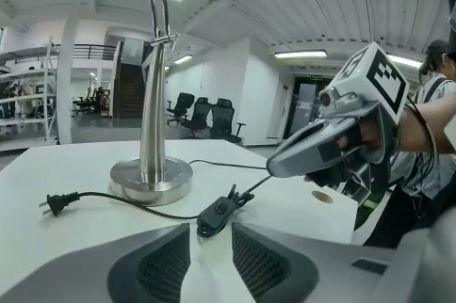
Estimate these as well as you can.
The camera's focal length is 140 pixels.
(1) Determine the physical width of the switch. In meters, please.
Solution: 0.028 m.
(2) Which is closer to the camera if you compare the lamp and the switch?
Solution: The switch.
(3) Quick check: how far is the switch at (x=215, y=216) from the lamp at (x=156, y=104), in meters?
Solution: 0.183 m.
